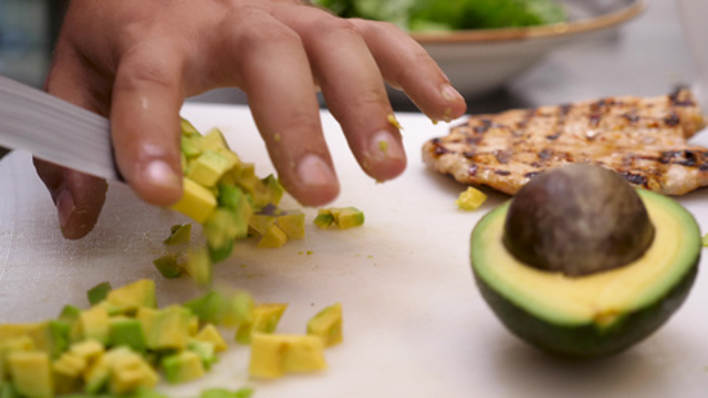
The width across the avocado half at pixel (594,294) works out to 6.8 centimeters.
